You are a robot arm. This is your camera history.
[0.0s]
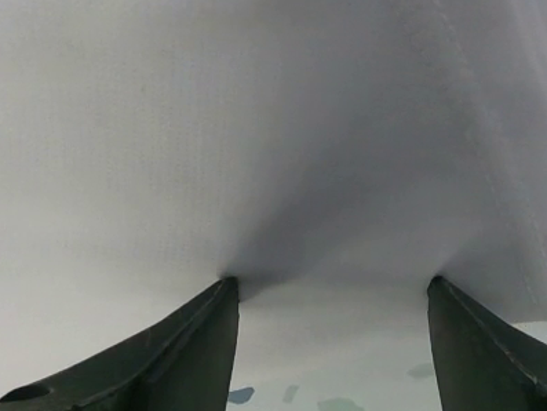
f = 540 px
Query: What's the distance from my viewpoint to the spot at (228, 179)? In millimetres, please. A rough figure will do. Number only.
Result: 128
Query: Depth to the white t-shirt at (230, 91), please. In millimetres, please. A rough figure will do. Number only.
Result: 114
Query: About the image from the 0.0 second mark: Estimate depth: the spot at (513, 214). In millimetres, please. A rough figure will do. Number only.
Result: 126
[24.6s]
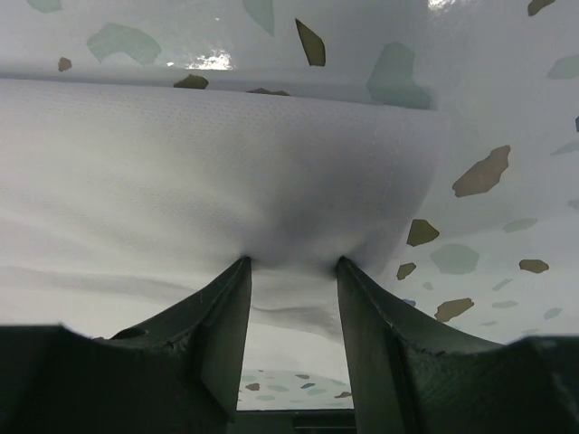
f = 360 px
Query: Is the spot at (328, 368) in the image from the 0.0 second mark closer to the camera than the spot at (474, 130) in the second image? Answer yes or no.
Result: No.
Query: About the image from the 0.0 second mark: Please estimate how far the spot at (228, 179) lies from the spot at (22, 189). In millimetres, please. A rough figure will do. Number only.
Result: 49
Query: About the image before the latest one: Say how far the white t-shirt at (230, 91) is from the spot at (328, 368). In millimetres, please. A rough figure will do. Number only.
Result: 98
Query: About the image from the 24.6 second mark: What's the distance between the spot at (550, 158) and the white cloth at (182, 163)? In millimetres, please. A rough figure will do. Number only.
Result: 115
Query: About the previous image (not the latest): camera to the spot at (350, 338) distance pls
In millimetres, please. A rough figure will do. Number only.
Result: 161
